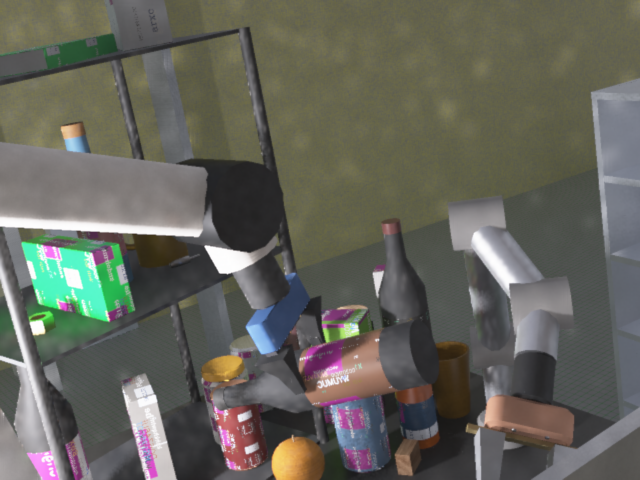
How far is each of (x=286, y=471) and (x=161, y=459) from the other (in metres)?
0.178

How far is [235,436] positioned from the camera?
1.287 meters

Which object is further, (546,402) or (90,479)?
(90,479)

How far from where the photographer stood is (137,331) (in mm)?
4152

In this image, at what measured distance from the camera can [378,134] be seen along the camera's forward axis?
15.533ft

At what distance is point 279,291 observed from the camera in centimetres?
102.8

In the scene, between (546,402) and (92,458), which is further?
(92,458)

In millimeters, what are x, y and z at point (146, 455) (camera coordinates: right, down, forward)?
(-242, 301, 1224)

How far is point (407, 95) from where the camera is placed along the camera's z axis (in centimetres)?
478.2

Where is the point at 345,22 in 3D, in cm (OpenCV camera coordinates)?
(13.1, -112.2, 452.6)

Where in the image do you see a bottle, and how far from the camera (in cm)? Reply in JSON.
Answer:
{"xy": [418, 415], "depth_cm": 127.4}

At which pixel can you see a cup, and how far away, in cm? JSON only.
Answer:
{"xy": [453, 380], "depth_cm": 133.2}

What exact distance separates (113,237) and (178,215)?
31.8cm

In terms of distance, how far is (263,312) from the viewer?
40.39 inches

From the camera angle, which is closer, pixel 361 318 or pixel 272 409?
pixel 361 318

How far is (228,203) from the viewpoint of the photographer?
3.128ft

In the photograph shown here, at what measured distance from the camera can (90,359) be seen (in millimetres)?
3911

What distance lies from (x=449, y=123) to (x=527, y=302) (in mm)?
4070

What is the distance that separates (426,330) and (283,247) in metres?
0.303
